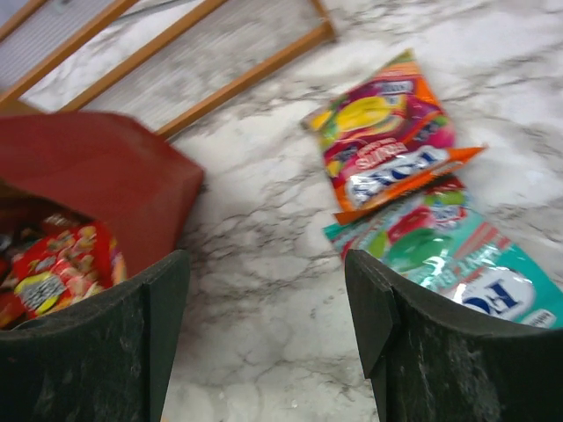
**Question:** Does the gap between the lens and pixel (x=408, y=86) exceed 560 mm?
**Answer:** No.

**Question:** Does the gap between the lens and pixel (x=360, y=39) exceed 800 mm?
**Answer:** No.

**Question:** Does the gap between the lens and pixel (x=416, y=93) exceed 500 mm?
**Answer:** No.

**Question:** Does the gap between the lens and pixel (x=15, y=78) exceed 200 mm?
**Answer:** Yes.

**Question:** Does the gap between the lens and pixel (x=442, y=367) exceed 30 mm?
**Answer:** Yes.

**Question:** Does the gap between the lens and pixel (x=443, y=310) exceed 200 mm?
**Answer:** No.

